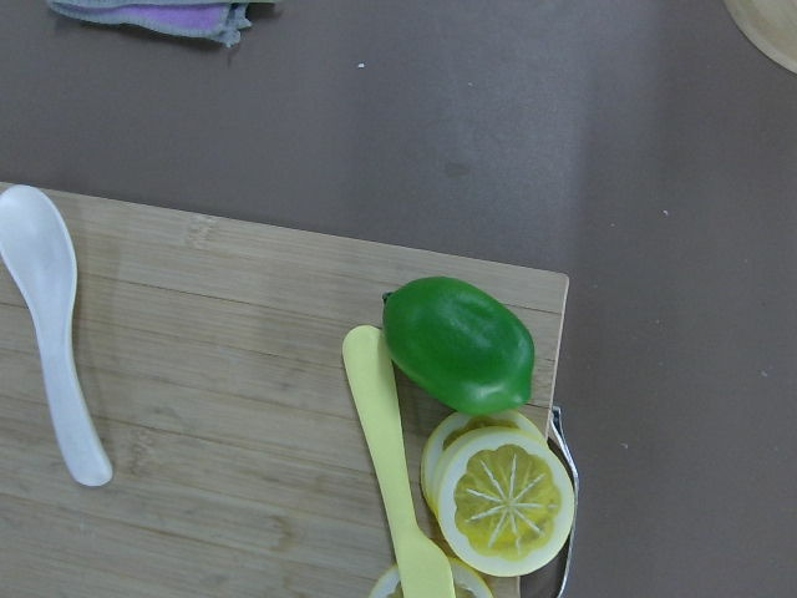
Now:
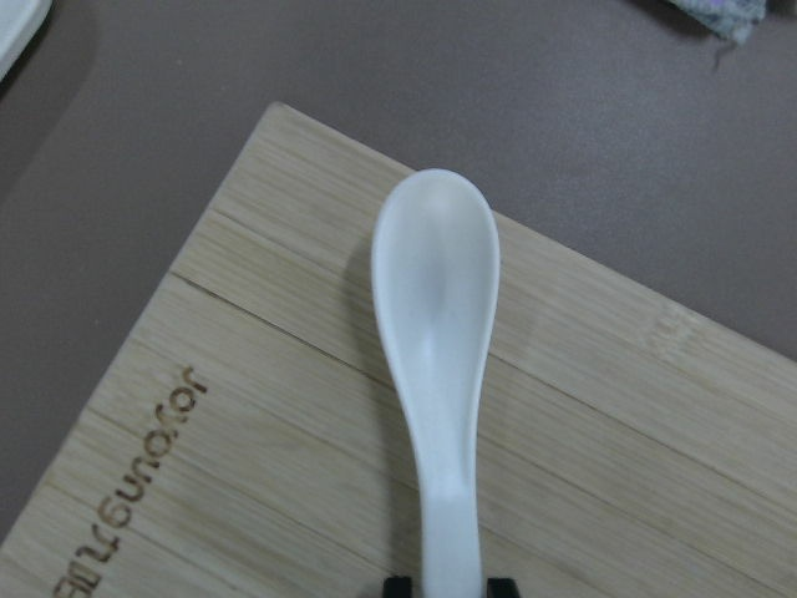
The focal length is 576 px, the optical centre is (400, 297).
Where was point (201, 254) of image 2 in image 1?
out of view
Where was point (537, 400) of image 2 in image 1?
[127, 293]
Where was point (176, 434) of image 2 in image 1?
out of view
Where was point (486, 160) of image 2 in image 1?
[98, 167]
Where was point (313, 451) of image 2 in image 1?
[9, 358]
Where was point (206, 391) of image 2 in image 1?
out of view
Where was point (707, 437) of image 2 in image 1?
[228, 284]
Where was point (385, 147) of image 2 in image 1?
[38, 179]
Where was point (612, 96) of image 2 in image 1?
[166, 104]
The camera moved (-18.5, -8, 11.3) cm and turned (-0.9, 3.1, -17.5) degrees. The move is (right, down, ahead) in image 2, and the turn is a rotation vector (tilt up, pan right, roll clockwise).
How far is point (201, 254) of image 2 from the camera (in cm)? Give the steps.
Same point in image 1: out of view, so can't triangulate
Depth: about 17.2 cm
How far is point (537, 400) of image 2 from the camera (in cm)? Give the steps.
Same point in image 1: (127, 293)
Lens distortion: small
Without the rotation = (127, 293) rotated by (0.9, -3.1, 17.5) degrees = (104, 195)
Disparity in x = 104 - 537 = -433 px
Pixels from centre = 104 - 400 = -296 px
Depth = (focal length * move right - pixels from centre * move ahead) / disparity = (576 * (-18.5) - (-296) * 11.3) / (-433) = (-10656 - (-3344.8)) / (-433) = -7311.2 / (-433) = 16.9 cm
